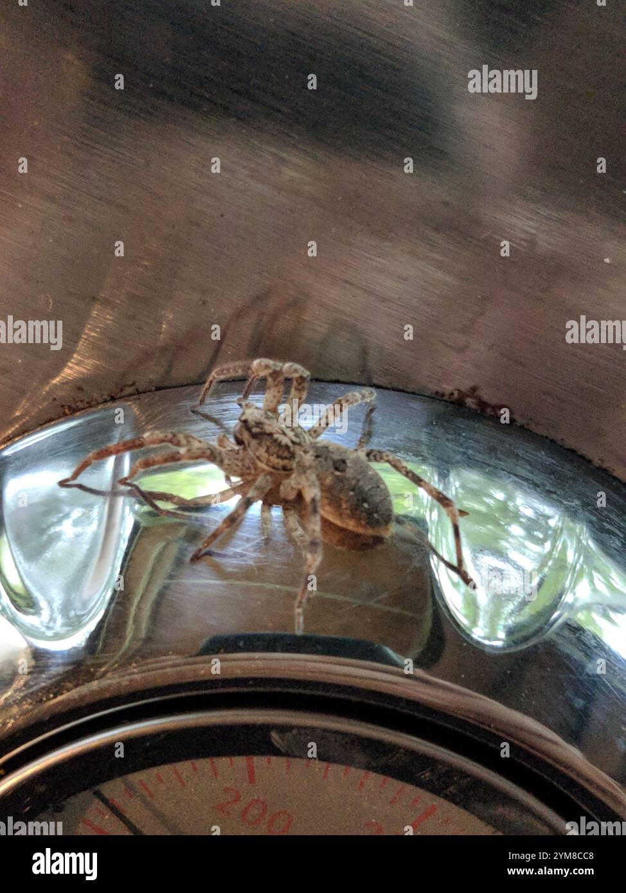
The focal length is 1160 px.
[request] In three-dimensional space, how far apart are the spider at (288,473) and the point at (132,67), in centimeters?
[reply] 5.9 centimeters
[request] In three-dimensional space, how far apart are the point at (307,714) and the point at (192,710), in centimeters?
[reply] 0.9 centimeters
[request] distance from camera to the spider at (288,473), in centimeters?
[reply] 11.1 centimeters
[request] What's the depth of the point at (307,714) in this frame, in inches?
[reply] 3.7 inches
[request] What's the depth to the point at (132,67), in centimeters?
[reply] 13.9 centimeters
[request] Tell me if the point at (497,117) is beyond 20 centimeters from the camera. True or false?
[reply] False
